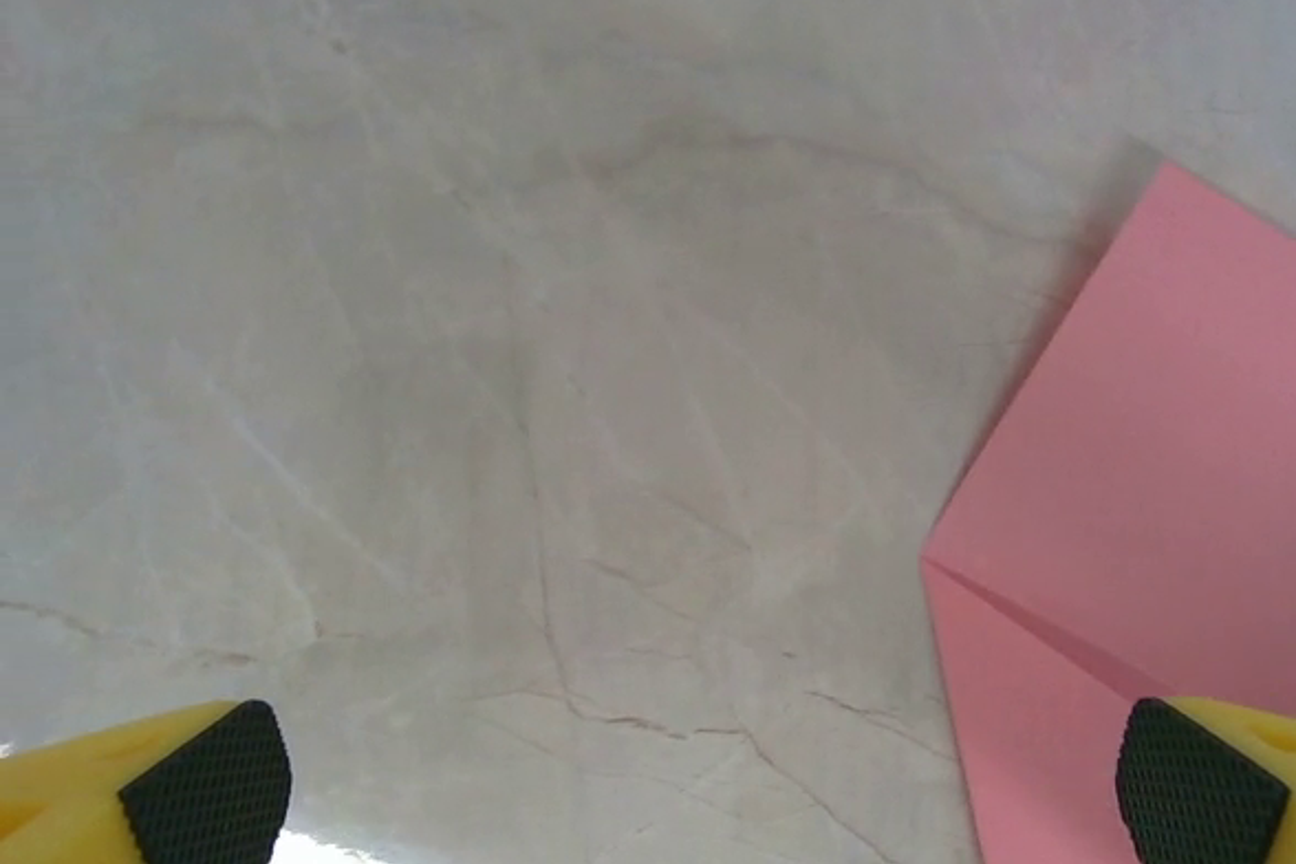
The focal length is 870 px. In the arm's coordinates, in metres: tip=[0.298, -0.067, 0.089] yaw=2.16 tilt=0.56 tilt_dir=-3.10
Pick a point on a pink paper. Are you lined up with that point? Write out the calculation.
Pink paper: at (1202, 459)
Spot straight below the gripper: (577, 611)
Gap right in the image ≈ 0.146 m
Gap up in the image ≈ 0.026 m
Image right, in the arm's axes = (cos(yaw), sin(yaw)) = (cos(2.16), sin(2.16)) = (-0.556, 0.831)
Image up, in the arm's axes = (-sin(yaw), cos(yaw)) = (-0.831, -0.556)
Move = gap right × image right + gap up × image up = 0.146 × (-0.556, 0.831) + 0.026 × (-0.831, -0.556) = (-0.103, 0.107) m
New position = tip + move = (0.298, -0.067) + (-0.103, 0.107) = (0.195, 0.040) m
Distance to move = √((-0.103)² + 0.107²) = 0.149 m
Lined up (within 0.02 m)? 0.149 ≥ 0.02, so no
